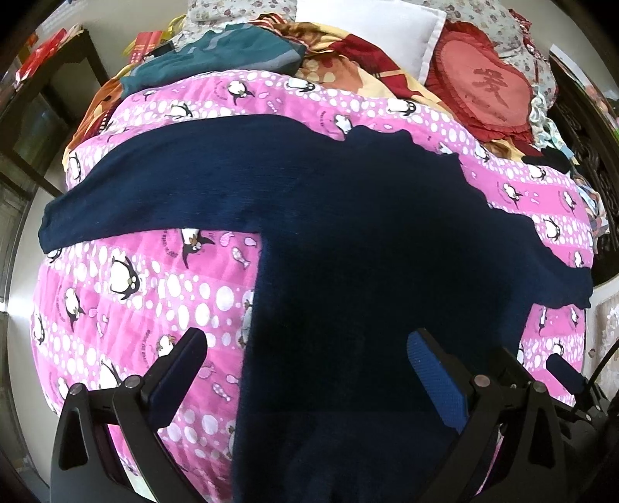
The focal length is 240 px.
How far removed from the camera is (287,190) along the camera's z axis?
0.733 feet

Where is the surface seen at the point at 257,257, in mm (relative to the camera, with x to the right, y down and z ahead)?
(-50, -3, 234)

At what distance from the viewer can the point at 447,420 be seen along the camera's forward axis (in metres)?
0.065

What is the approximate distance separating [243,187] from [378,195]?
13.8cm

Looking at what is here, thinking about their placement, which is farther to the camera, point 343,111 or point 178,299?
point 343,111

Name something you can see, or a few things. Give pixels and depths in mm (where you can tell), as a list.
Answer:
- pink penguin quilt [128, 294]: 219 mm
- dark shelf [42, 96]
- dark navy sweater [347, 252]: 223 mm

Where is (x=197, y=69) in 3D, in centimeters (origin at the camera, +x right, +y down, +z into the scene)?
(-21.2, -37.0, 31.2)

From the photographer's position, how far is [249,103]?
0.304 metres

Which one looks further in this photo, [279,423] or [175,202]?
[175,202]

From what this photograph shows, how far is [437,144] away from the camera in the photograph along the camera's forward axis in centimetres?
32.2

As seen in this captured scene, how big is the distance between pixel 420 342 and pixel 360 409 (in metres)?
0.157

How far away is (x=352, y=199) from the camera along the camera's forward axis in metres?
0.228

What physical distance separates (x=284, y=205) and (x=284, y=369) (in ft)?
0.508

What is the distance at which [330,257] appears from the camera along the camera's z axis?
0.223 metres

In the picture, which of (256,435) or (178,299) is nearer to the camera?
(256,435)

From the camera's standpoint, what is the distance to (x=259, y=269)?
0.719 ft

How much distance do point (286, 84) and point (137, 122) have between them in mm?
265

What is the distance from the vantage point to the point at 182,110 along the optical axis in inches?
11.24
